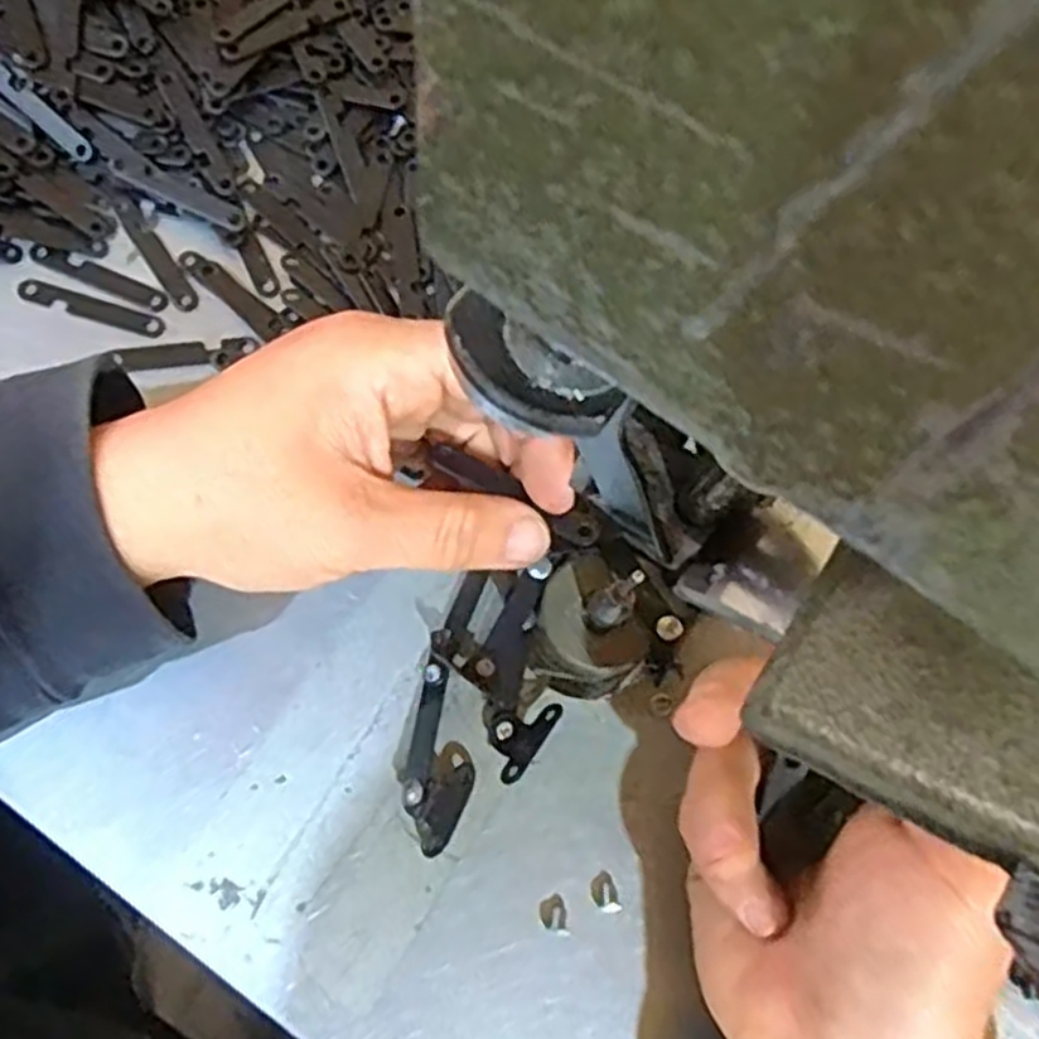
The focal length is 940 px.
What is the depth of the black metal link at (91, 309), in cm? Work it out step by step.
Edges: (17, 286), (164, 330)
True size: about 5.4 cm
Size in pixels = sqrt((164 - 17)^2 + (330 - 286)^2) = 153 px
Depth = focal length * true size / size in pixels = 940 * 5.4 / 153 = 33.2 cm
